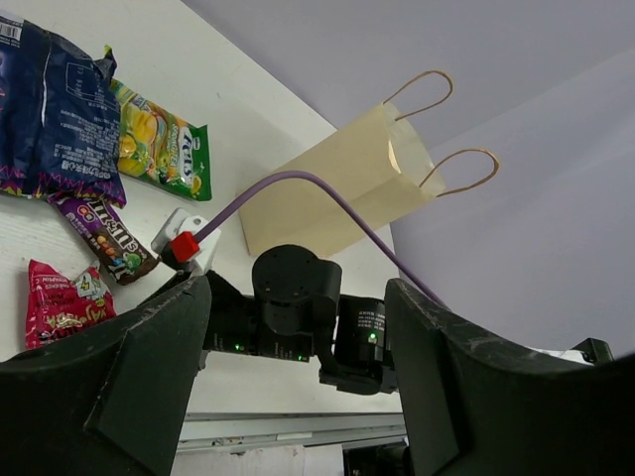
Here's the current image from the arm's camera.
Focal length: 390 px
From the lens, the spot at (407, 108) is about 100.1cm away.
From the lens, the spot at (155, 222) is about 50.6cm away.
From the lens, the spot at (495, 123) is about 102.7cm away.
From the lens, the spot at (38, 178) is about 37.2cm away.
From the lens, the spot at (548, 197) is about 88.7cm away.
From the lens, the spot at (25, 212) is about 39.2cm away.
